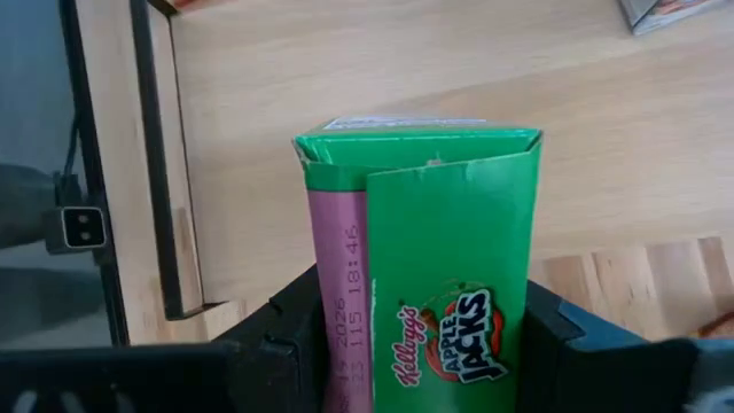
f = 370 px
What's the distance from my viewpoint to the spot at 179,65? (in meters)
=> 0.252 meters
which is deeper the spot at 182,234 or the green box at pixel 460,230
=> the spot at 182,234
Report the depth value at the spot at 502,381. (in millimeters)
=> 71 millimeters
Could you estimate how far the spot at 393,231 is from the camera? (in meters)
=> 0.064 meters
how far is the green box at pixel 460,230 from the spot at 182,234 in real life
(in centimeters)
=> 21.1 centimeters
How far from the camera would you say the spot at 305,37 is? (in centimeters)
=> 23.8 centimeters
